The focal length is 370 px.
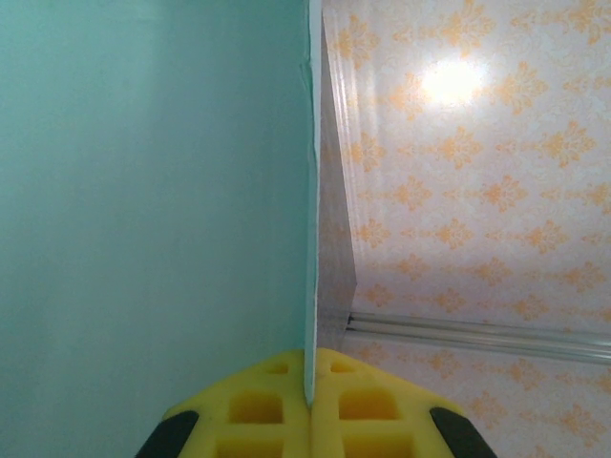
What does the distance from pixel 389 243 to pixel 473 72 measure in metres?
0.283

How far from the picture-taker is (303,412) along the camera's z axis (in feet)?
0.208

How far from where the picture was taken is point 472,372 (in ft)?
2.014

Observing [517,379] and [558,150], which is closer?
[558,150]

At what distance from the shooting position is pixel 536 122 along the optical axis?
44.7 centimetres

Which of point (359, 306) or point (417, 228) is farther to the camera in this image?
point (359, 306)

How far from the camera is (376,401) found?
0.072 m

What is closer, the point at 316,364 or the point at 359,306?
the point at 316,364

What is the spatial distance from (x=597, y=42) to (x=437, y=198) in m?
0.245

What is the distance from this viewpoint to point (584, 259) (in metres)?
0.534

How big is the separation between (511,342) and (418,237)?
24.9 centimetres

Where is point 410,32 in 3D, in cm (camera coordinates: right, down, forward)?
(11.7, -22.2, 42.5)

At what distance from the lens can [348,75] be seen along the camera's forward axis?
0.470m

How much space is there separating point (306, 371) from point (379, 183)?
0.496 metres

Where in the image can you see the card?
(154,192)

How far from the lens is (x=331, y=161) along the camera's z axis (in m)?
0.495

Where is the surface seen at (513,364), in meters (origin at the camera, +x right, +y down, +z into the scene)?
(0.337, 0.230, 0.613)

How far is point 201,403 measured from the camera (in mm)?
66
